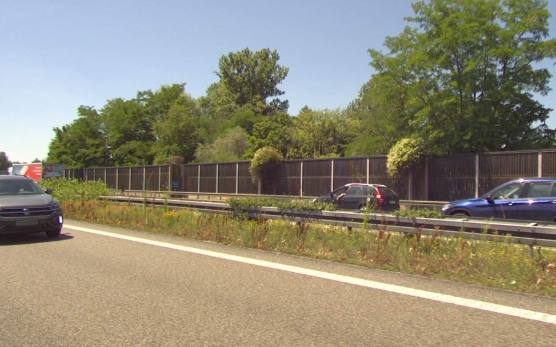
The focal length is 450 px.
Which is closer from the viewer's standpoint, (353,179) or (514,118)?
(514,118)

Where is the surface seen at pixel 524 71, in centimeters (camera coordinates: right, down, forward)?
(1857, -749, 3228)

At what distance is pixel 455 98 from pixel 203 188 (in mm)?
30861

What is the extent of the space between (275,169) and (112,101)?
4704cm

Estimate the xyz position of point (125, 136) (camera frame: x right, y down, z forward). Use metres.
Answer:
(-22.12, -5.32, 69.49)

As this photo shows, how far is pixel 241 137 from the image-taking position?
186 feet

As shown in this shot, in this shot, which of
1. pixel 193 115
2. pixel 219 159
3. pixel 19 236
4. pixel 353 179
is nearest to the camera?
pixel 19 236

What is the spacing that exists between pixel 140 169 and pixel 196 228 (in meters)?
51.9

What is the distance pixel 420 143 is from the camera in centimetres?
3019

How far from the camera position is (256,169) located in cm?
4250

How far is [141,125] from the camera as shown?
70.1m

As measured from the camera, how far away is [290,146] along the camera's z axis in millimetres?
48160

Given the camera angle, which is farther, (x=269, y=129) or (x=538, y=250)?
(x=269, y=129)

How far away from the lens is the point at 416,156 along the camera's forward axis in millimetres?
29750

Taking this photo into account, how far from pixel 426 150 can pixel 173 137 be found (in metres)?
42.1

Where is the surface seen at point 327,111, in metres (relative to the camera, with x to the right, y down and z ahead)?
(5.35, -6.49, 48.42)

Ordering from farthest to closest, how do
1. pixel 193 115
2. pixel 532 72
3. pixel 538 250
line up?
1. pixel 193 115
2. pixel 532 72
3. pixel 538 250

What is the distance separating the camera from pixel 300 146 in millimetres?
48848

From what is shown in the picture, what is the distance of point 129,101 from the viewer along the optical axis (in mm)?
69808

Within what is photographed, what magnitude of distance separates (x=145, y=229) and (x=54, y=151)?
78883 mm

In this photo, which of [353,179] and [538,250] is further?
[353,179]

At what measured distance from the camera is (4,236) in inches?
494

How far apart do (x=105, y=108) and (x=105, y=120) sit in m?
2.66
